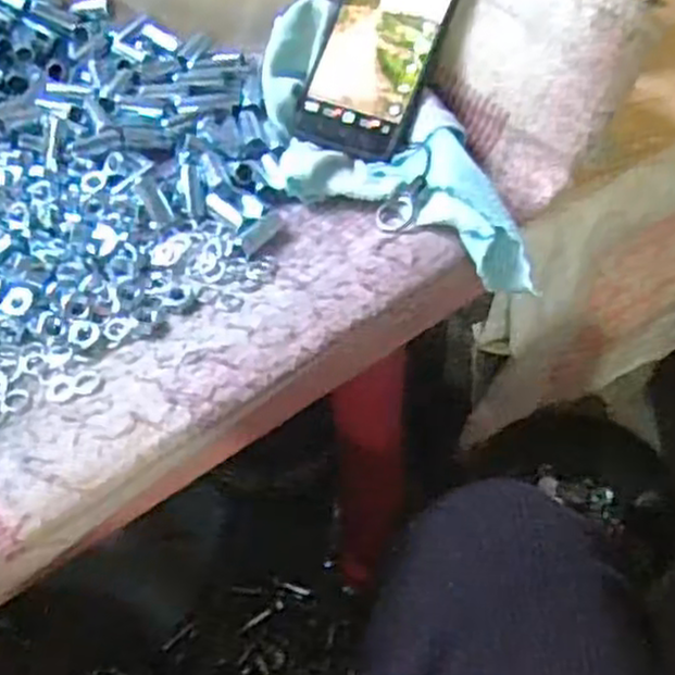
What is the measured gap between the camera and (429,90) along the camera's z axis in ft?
1.746

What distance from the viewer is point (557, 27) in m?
0.497

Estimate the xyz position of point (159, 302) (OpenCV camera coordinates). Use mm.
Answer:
(-101, -19, 466)

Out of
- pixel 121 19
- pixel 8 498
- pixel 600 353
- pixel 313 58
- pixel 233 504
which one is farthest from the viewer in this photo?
pixel 233 504

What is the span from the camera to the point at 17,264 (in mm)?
466

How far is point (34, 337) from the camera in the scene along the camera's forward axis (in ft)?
1.477

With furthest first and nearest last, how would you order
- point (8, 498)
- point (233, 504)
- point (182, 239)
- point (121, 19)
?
point (233, 504) > point (121, 19) > point (182, 239) > point (8, 498)

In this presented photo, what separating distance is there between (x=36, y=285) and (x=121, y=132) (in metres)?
0.132

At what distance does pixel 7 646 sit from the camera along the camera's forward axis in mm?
797

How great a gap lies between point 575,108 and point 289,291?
20.8 centimetres

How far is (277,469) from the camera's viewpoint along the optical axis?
90.8 cm

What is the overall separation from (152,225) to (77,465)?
0.539 feet

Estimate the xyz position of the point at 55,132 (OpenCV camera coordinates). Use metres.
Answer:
(-0.180, -0.131, 0.530)

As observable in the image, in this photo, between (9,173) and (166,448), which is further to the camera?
(9,173)

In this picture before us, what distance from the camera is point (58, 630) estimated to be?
0.802 m

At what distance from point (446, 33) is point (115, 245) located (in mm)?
253

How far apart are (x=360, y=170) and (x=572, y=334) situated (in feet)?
0.898

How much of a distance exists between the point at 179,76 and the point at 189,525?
49.3 cm

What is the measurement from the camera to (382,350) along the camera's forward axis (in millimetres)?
497

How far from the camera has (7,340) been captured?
0.449m

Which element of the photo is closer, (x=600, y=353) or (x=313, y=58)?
(x=313, y=58)

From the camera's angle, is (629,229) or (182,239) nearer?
(182,239)

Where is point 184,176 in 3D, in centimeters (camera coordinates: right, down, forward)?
(-9.5, -10.0, 51.5)
